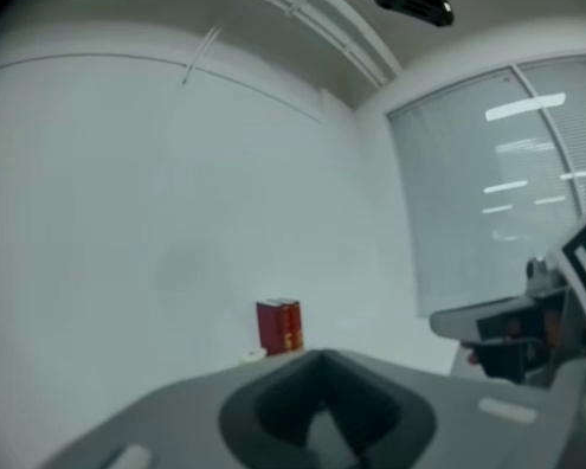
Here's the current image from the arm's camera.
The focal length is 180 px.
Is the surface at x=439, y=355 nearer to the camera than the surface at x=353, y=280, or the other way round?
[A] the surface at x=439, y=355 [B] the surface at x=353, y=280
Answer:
A
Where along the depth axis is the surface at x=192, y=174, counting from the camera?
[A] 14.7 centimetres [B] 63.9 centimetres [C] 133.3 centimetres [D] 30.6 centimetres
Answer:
B
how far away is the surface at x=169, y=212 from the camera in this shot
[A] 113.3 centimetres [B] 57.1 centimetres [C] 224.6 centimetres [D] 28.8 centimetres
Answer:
B
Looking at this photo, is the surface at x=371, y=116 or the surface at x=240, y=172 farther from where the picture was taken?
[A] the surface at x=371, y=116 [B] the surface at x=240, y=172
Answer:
A
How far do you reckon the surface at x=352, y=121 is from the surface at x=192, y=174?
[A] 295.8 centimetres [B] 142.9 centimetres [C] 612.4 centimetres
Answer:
B
